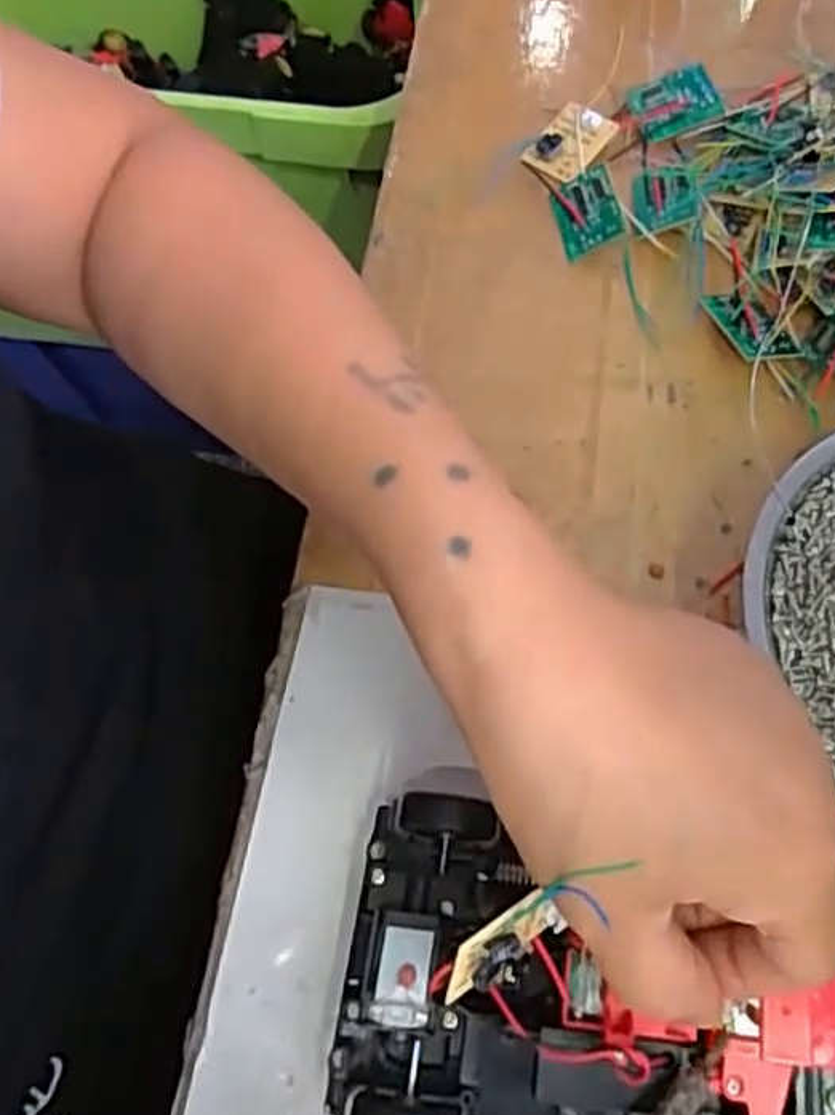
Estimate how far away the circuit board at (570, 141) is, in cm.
41.9
